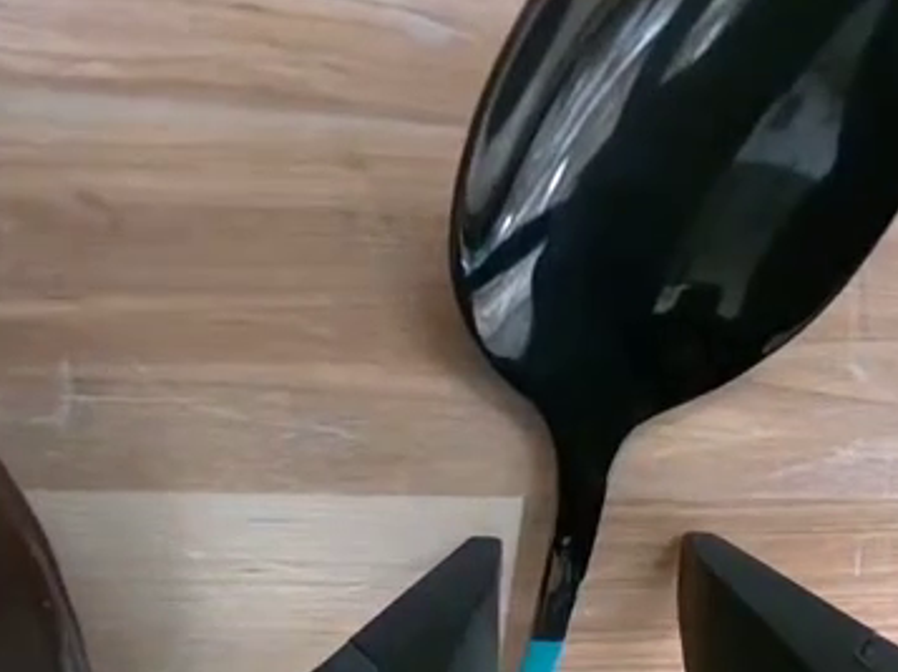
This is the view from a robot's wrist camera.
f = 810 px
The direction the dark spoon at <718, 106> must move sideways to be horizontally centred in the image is left.
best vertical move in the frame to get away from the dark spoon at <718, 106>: down
